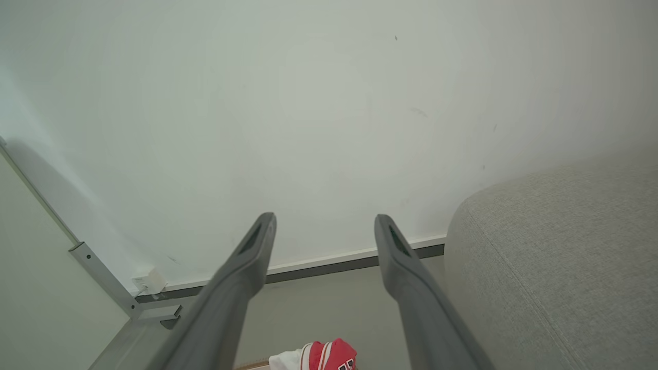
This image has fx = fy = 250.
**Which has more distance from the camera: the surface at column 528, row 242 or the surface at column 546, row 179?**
The surface at column 546, row 179

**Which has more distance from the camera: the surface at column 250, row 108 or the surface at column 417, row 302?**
The surface at column 250, row 108

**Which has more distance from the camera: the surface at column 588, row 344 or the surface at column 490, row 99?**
The surface at column 490, row 99

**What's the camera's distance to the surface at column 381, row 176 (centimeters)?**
About 65.8 centimetres

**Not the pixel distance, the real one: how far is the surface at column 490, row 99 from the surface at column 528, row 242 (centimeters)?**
About 39.5 centimetres

